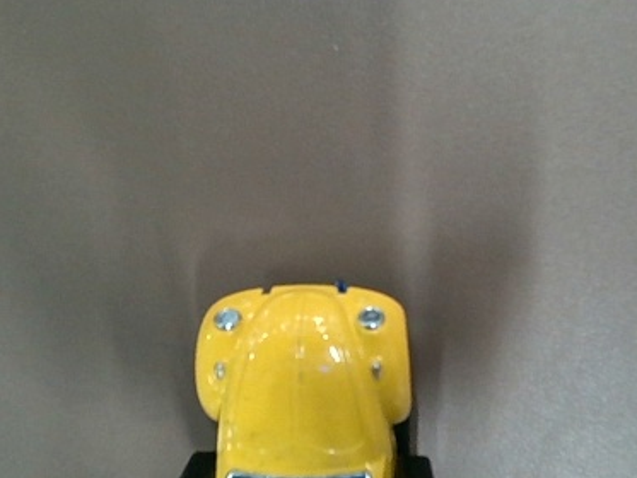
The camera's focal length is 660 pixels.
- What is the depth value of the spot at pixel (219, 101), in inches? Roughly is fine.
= 6
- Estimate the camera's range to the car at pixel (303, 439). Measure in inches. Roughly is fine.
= 5
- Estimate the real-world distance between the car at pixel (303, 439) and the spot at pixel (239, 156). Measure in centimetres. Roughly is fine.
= 6
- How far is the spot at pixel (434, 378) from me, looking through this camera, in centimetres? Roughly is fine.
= 15
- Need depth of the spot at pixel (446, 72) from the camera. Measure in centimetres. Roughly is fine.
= 14
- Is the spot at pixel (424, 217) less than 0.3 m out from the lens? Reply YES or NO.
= YES.
